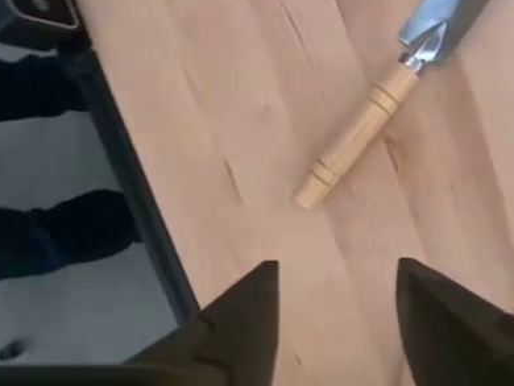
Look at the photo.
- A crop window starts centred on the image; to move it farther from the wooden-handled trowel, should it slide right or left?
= left
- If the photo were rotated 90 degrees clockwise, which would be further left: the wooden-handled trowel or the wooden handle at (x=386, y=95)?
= the wooden handle
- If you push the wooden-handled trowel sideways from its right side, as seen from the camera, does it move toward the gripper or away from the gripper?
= toward the gripper
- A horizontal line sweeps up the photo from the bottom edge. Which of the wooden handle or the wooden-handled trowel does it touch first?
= the wooden handle
